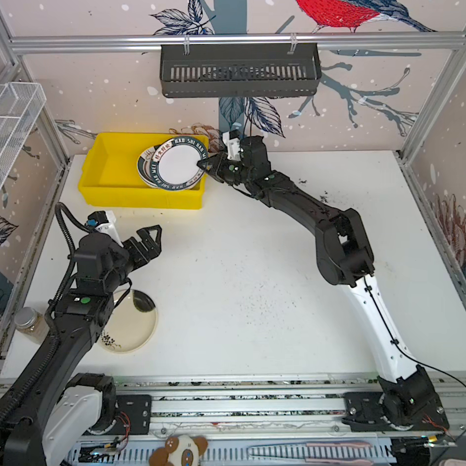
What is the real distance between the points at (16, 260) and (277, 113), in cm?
90.5
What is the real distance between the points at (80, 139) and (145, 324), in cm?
68.3
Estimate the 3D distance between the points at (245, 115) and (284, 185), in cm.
43.7
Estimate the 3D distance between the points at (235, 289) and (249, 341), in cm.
13.3
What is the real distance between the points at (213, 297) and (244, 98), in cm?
61.6
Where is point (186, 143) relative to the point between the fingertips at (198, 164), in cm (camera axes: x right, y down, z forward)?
-3.9, -6.8, 5.6
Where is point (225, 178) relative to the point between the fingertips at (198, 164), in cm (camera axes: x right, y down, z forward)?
7.4, 4.0, -6.8
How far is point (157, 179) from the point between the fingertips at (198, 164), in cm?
13.0
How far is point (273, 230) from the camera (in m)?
0.997
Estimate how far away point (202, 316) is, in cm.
88.2
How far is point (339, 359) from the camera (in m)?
0.833
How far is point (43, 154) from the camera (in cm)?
118.4
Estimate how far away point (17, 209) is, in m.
1.016
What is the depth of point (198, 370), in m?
0.806
